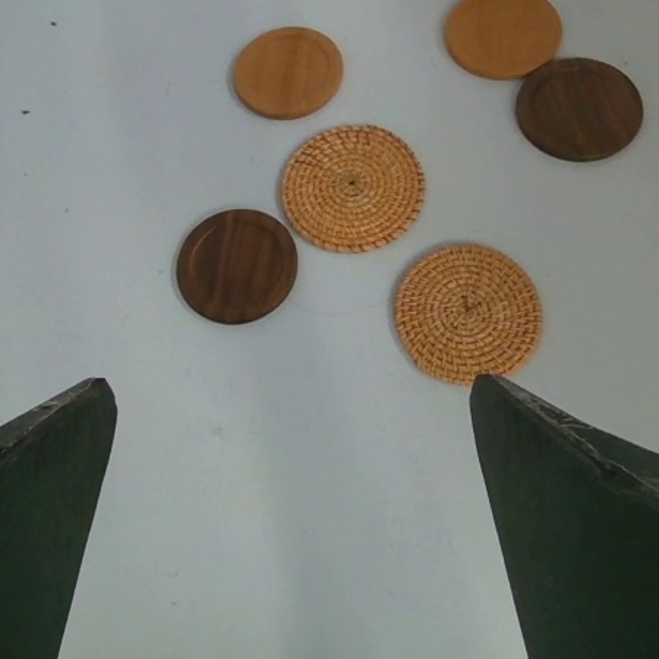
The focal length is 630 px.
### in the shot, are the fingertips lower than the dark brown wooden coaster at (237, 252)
Yes.

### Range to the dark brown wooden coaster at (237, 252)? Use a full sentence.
The dark brown wooden coaster at (237, 252) has a depth from the camera of 460 millimetres.

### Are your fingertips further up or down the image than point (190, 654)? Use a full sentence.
In the image, the fingertips appear further up.

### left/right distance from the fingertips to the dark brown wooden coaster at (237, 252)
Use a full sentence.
Taken left-right from the claw, the dark brown wooden coaster at (237, 252) is located 40 millimetres left.

